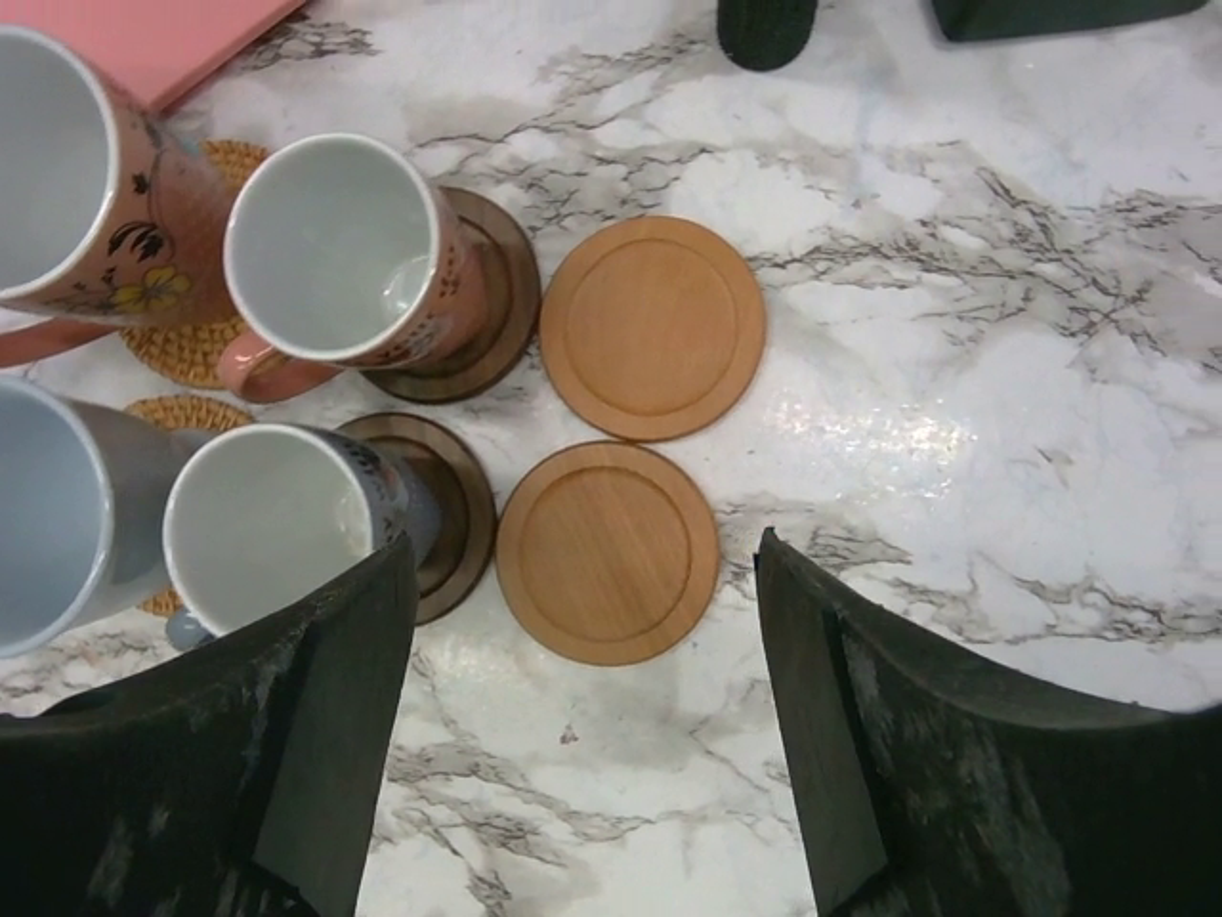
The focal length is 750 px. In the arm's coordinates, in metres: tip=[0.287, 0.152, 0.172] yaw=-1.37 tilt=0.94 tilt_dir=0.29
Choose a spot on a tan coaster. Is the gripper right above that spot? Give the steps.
Tan coaster: pixel (608, 554)
Going straight down, the gripper lands at: (651, 534)
Error right in the picture ≈ -0.018 m
Error up in the picture ≈ -0.009 m
Picture right, in the arm's axes = (cos(yaw), sin(yaw)) = (cos(-1.37), sin(-1.37)) = (0.199, -0.980)
Picture up, in the arm's axes = (-sin(yaw), cos(yaw)) = (0.980, 0.199)
Move = error right * picture right + error up * picture up = -0.018 * (0.199, -0.980) + (-0.009) * (0.980, 0.199) = (-0.012, 0.016) m
New position = tip + move = (0.287, 0.152) + (-0.012, 0.016) = (0.275, 0.168) m
Distance to move = sqrt((-0.012)^2 + 0.016^2) = 0.02000 m
Lined up (within 0.02 m)? 0.02000 >= 0.02, so no
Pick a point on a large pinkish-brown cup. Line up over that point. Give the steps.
Large pinkish-brown cup: pixel (111, 209)
Going straight down, the gripper lands at: (651, 534)
Error right in the picture ≈ -0.145 m
Error up in the picture ≈ 0.098 m
Picture right, in the arm's axes = (cos(yaw), sin(yaw)) = (cos(-1.37), sin(-1.37)) = (0.199, -0.980)
Picture up, in the arm's axes = (-sin(yaw), cos(yaw)) = (0.980, 0.199)
Move = error right * picture right + error up * picture up = -0.145 * (0.199, -0.980) + 0.098 * (0.980, 0.199) = (0.067, 0.162) m
New position = tip + move = (0.287, 0.152) + (0.067, 0.162) = (0.354, 0.314) m
Distance to move = sqrt(0.067^2 + 0.162^2) = 0.175 m
Lined up before the move (within 0.02 m)? 0.175 >= 0.02, so no
